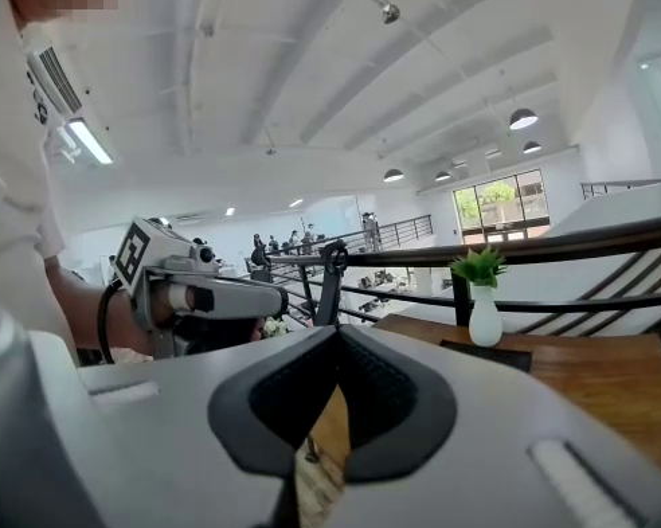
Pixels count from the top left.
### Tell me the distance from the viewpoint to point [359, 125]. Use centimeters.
~406.6 cm

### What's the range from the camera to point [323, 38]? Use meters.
~1.632 m

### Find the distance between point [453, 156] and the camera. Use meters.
~5.219 m

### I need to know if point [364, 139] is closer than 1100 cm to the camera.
Yes

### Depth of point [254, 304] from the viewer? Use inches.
~6.5 in

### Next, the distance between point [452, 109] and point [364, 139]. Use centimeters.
~225.6 cm

